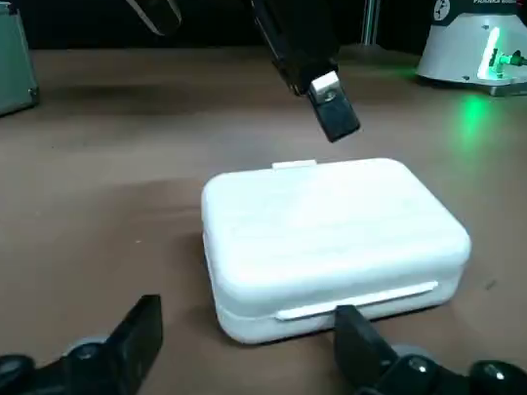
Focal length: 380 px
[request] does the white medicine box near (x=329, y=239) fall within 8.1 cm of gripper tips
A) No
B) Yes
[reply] B
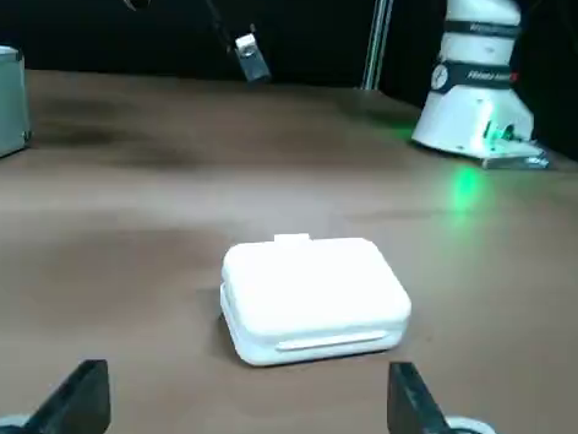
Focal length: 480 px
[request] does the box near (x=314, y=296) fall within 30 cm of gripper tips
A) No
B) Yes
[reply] B
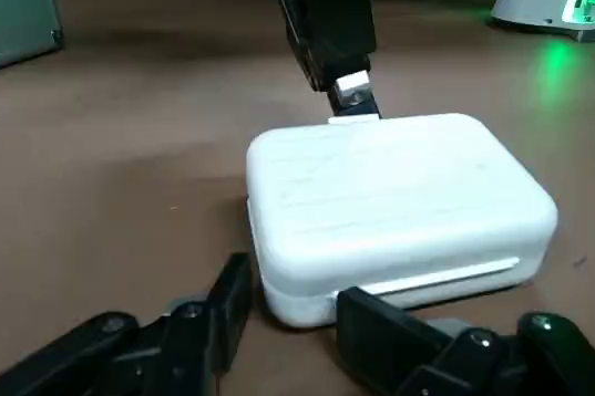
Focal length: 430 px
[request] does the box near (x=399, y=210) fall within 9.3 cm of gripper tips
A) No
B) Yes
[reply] B
